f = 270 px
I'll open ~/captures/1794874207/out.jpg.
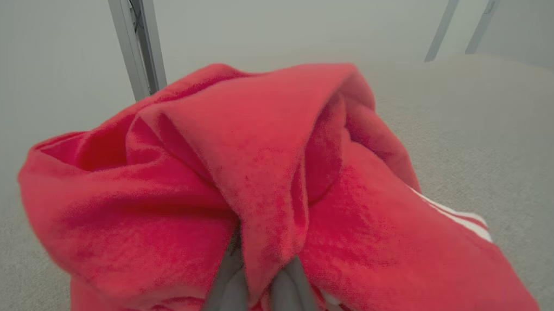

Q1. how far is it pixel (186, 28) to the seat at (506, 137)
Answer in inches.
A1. 20.8

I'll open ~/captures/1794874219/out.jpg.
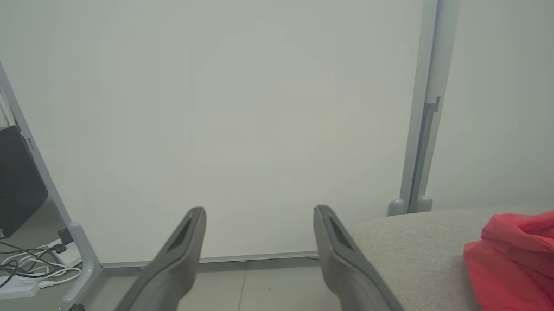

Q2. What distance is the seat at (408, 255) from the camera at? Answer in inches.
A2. 14.5

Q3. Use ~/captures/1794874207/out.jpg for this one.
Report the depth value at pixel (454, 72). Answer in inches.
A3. 16.2

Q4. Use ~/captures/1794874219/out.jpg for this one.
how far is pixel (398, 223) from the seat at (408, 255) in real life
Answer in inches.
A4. 3.7

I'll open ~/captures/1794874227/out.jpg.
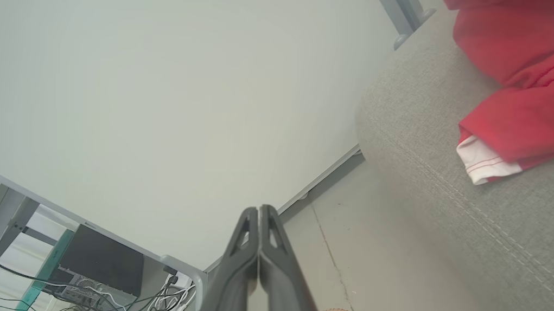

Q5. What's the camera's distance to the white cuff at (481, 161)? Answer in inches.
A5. 8.4

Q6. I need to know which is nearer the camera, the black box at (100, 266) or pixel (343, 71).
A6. pixel (343, 71)

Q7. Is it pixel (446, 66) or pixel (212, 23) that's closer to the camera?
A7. pixel (446, 66)

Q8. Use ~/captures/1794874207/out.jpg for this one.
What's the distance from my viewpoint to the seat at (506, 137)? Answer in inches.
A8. 10.8

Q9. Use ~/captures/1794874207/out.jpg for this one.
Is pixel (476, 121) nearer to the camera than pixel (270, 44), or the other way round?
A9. pixel (476, 121)

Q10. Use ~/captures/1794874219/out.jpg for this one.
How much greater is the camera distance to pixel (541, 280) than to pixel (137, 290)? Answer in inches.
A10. 6.0

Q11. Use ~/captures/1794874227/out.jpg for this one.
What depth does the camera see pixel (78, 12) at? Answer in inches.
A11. 21.2

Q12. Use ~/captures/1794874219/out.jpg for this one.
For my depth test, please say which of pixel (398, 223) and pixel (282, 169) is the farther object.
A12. pixel (282, 169)

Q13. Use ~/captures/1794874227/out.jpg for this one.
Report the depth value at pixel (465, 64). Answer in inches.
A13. 11.6

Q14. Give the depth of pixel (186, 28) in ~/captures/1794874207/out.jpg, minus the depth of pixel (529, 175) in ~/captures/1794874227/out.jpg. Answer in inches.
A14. 13.5

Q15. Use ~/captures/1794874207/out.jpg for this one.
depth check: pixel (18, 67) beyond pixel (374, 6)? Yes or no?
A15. no

